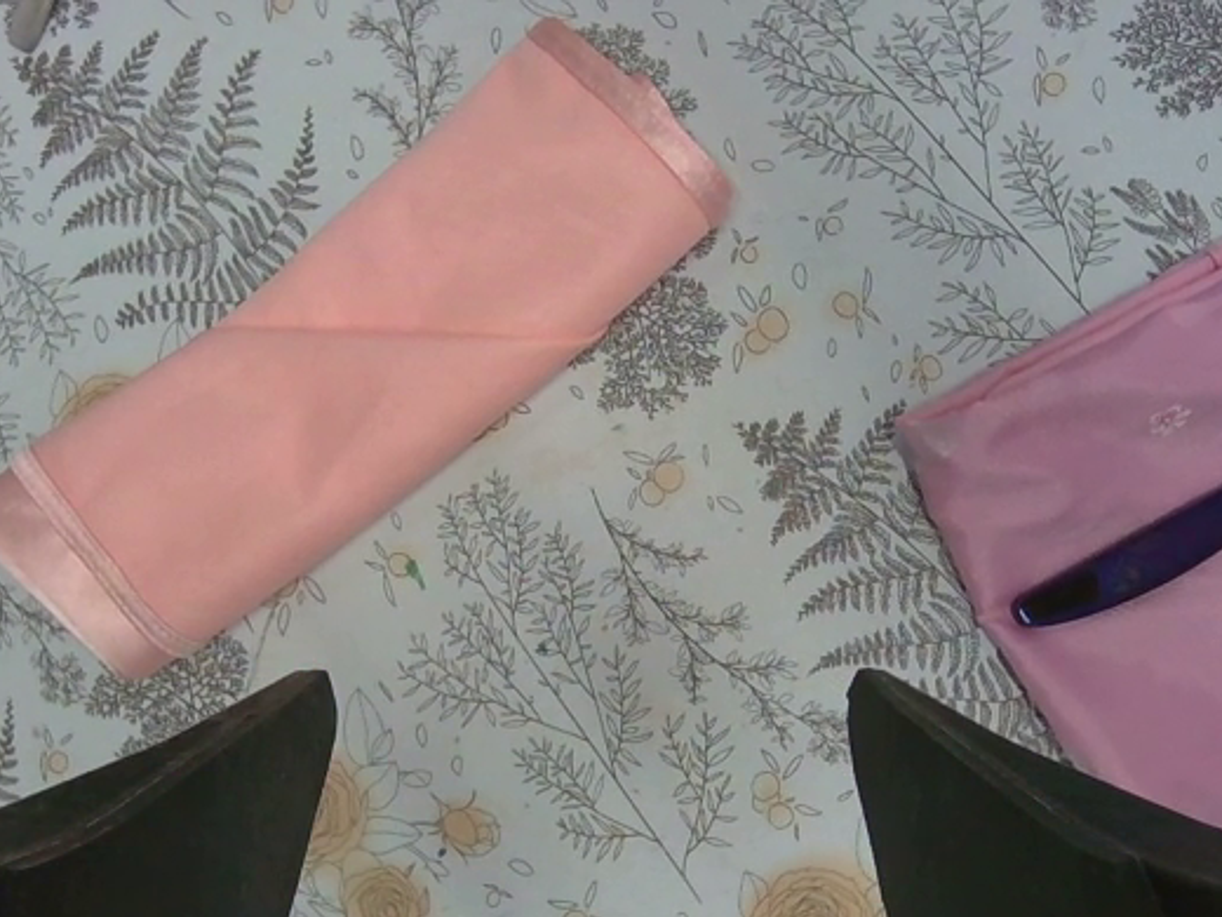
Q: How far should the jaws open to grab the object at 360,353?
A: approx. 84 mm
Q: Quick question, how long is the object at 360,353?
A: approx. 244 mm
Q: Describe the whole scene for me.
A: A folded peach-pink cloth with shiny edges lies diagonally on a pale surface printed with ferns, sprigs and yellow flowers. At the right is a mauve-pink fabric item with a dark blue-purple, rounded object on top of it. Two dark gripper fingers reach in from the bottom corners.
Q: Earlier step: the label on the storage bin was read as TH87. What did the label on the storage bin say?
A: The storage bin's label said TH87.
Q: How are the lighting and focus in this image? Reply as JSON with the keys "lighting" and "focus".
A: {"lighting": "fairly even, no harsh shadows", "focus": "slightly soft, but objects are clear"}
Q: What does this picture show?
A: It shows a gripper's view of pink fabric items, one with a dark blue-purple object on it, lying on a botanical-print surface.
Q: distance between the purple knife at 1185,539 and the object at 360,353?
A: approx. 263 mm
